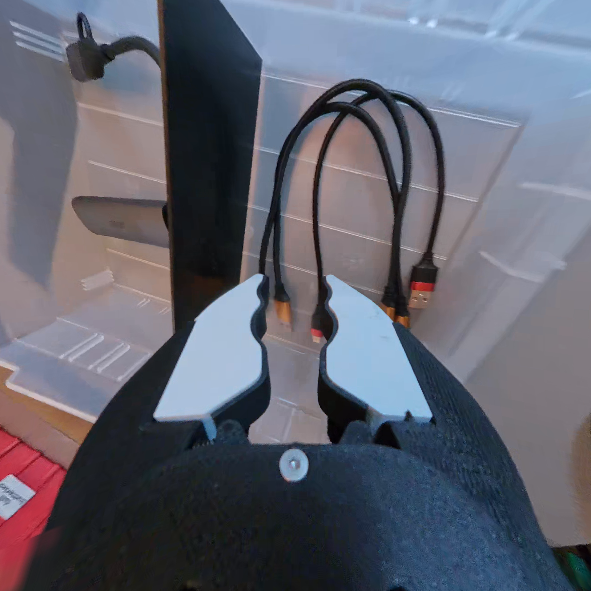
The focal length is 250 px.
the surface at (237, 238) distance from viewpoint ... 16.8 cm.
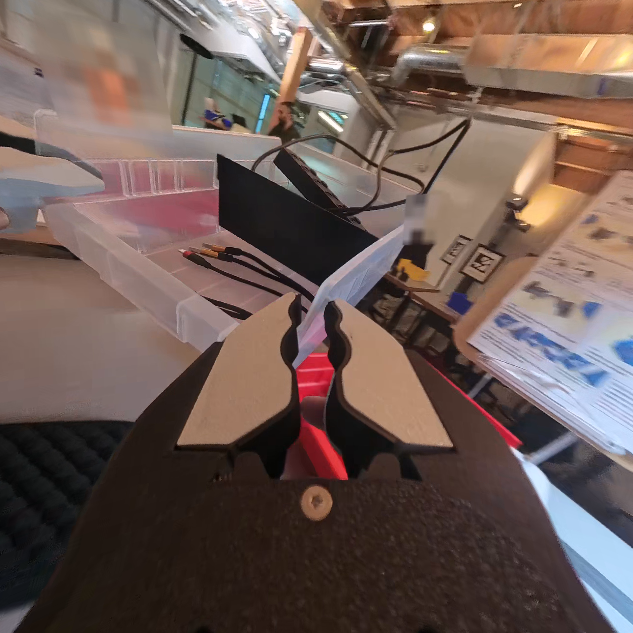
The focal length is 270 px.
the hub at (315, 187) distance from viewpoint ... 30.8 cm.
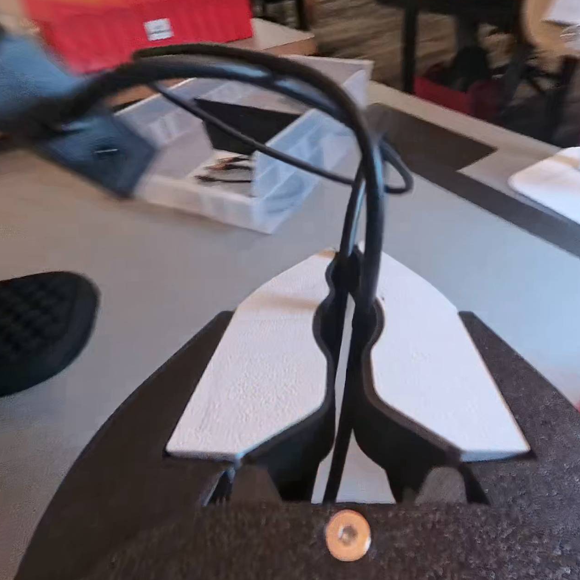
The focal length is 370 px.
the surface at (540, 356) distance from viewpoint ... 26.3 cm.
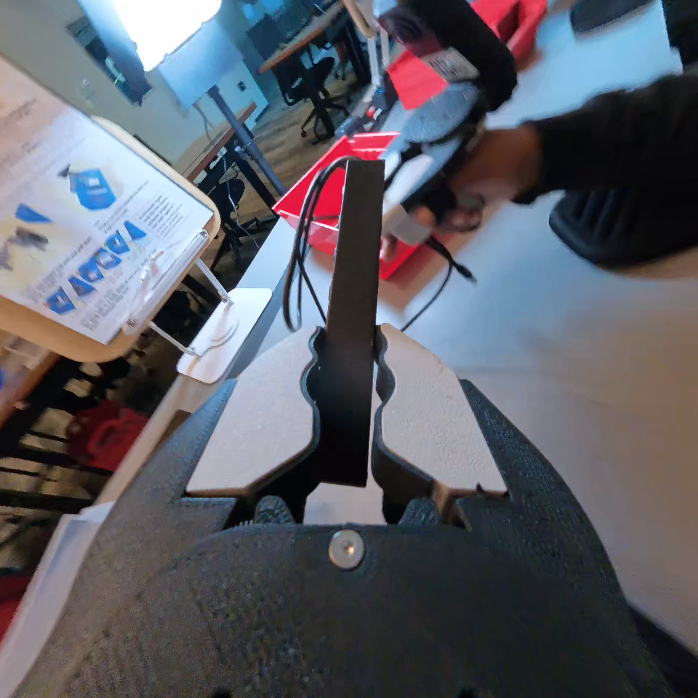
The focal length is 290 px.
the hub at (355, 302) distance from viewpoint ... 13.0 cm.
